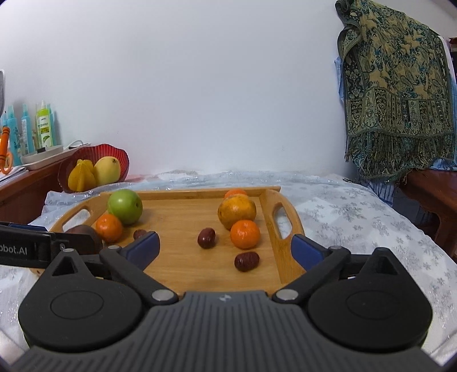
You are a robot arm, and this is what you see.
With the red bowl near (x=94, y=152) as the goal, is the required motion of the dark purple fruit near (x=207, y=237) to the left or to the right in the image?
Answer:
left
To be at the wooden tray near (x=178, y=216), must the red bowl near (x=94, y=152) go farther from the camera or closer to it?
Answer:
closer
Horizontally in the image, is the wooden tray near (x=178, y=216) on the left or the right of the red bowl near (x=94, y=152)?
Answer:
right
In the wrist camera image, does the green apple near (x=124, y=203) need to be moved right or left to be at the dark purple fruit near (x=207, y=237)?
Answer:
right
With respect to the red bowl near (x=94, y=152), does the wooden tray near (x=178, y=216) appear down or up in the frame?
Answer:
down
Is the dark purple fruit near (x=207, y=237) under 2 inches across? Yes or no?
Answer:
yes
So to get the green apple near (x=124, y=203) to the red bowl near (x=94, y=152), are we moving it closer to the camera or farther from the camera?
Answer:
farther
